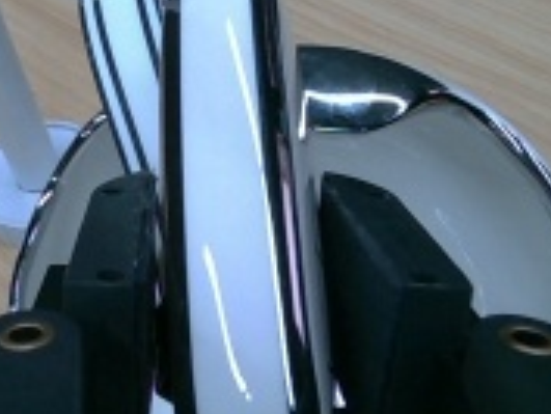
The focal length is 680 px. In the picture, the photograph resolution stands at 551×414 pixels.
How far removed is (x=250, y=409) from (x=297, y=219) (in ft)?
0.08

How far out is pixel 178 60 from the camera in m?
0.09

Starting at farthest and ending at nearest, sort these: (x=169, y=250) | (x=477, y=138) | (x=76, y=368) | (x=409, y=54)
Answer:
(x=409, y=54) → (x=477, y=138) → (x=169, y=250) → (x=76, y=368)

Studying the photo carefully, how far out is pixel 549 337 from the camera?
76 mm

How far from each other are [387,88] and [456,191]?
0.04m

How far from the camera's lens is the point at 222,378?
77mm

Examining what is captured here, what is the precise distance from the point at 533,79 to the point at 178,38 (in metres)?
0.26

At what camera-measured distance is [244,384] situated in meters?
0.08

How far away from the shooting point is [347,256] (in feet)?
0.29

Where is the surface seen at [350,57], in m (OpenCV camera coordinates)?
(0.016, -0.034, 0.156)

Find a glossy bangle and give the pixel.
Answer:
(231, 222)

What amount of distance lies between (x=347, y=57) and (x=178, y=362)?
0.10 metres

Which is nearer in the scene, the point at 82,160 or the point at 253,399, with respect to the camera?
the point at 253,399

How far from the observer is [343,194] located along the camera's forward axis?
97mm

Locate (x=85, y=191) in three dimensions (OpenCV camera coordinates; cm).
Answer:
(-5.1, -0.4, 17.5)

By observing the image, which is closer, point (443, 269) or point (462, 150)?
point (443, 269)

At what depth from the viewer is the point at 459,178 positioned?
0.17m

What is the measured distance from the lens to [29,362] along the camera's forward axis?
64mm

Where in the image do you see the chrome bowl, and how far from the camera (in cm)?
[490, 175], 16.4 cm
